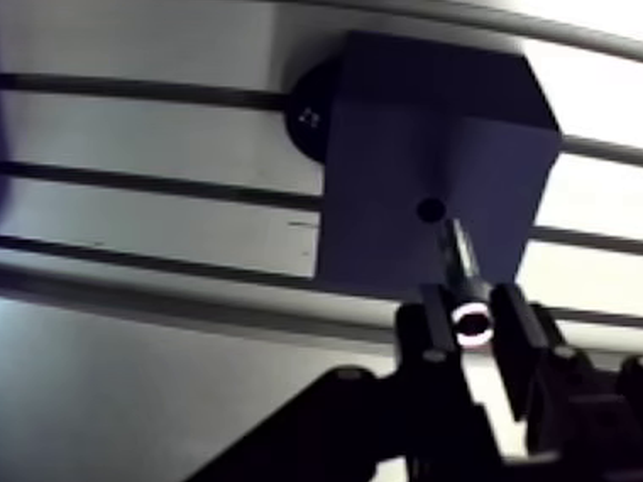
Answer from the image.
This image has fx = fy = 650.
Estimate the depth separation of pixel <186, 151> relative to pixel <606, 54>. I need it in millimeters. Just the number. 50
Tell me the distance from the camera to the dark cube-shaped block seen at <395, 125>. I need it in millimeters. Just the number. 201
Of pixel <242, 95> and pixel <339, 166>, which lies nearer to the camera? pixel <339, 166>
The dark cube-shaped block seen at <395, 125> from pixel <242, 95>, distance? I need it in millimeters. Just the number. 104
Depth estimate for pixel <538, 139>, please. I need it in millimeters. Just the number. 198
Going by depth from the camera, is pixel <249, 386> the nearer one relative to pixel <105, 175>? (yes/no) no
